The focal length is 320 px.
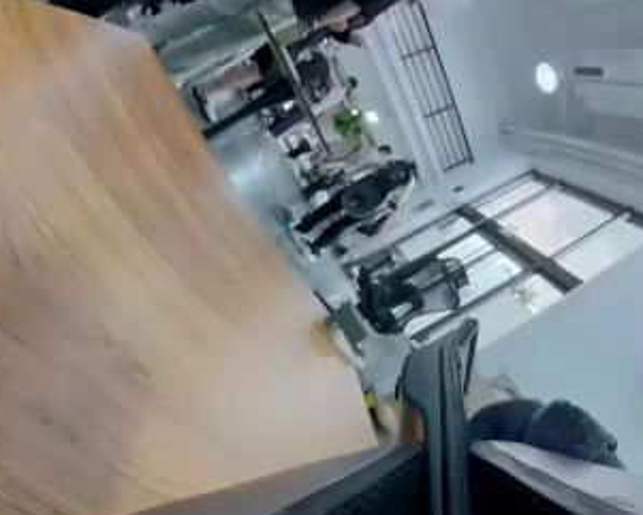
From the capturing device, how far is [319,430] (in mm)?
535

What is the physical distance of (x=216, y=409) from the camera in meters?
0.360

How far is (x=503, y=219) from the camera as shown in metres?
4.835

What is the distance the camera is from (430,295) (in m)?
2.363

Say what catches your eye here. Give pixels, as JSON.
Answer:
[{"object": "calculator", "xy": [443, 415]}]

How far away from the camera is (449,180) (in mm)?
5953

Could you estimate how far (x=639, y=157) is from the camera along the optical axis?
113.52 inches

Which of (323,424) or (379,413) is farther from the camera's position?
(379,413)

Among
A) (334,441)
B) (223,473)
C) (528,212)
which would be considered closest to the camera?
(223,473)

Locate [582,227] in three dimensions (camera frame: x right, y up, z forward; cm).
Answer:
(374.8, 52.6, 368.9)

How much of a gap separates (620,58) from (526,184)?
2879 millimetres

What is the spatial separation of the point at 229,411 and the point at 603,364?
3.057m

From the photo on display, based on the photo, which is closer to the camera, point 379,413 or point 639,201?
point 379,413

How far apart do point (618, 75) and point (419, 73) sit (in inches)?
137.01

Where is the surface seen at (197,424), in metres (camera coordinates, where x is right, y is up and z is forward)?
(-0.135, -0.164, 0.318)

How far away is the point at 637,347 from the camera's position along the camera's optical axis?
72.83 inches

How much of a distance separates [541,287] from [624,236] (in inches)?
61.39

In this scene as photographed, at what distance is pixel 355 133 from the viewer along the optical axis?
160.8 centimetres
